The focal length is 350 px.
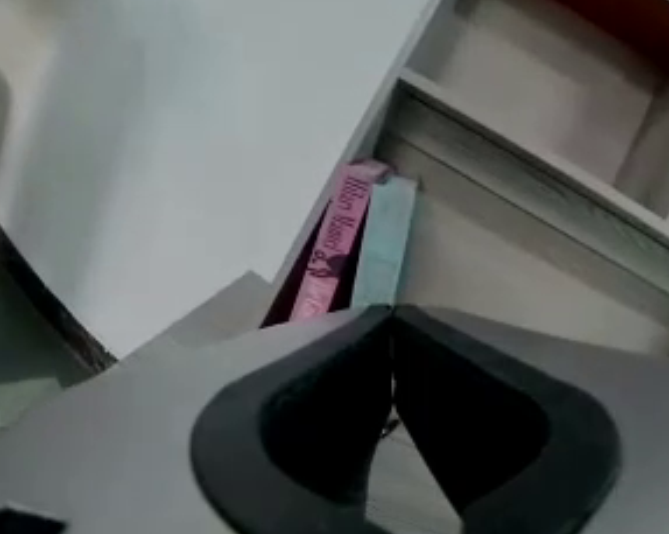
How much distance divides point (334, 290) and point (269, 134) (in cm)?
26.2

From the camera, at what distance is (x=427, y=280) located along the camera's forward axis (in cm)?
47.8

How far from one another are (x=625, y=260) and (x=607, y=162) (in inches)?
5.43

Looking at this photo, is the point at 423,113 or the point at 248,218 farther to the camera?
the point at 248,218

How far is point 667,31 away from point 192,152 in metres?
0.662

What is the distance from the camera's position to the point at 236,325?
434 millimetres

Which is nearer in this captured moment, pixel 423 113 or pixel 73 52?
pixel 423 113

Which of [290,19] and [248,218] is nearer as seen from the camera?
[290,19]

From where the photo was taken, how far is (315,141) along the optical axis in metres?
0.454

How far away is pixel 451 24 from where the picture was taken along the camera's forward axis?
34.9cm

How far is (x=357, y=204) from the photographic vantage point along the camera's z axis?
299mm

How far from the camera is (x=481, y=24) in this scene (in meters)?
0.341

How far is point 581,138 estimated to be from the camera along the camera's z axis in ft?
1.183

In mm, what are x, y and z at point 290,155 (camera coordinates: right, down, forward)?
(-64, -151, 470)

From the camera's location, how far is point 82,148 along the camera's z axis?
0.573 m

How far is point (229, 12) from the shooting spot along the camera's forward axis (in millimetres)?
422

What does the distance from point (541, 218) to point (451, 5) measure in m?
0.292

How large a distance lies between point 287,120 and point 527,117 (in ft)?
1.066

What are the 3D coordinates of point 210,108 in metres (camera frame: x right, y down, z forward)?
(-0.192, -0.223, 0.479)

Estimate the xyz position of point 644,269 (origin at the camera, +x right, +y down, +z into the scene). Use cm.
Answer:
(41.5, 3.6, 38.8)

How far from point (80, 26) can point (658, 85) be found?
984 millimetres
